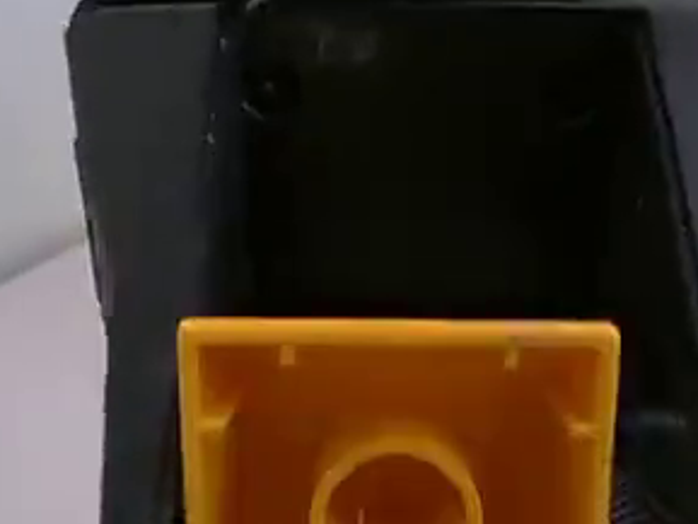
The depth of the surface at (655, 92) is 10.8 centimeters.
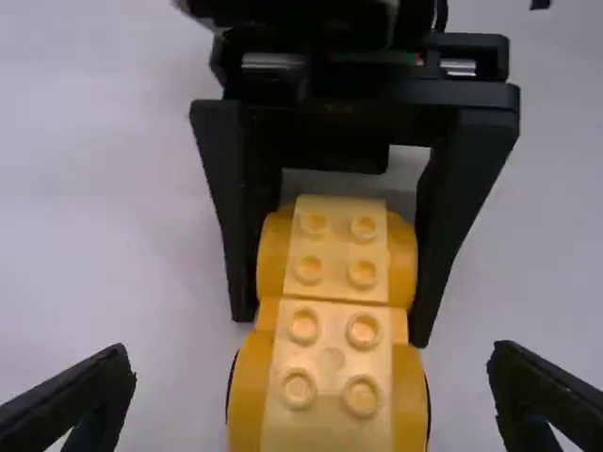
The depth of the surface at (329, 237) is 12.5 centimeters.
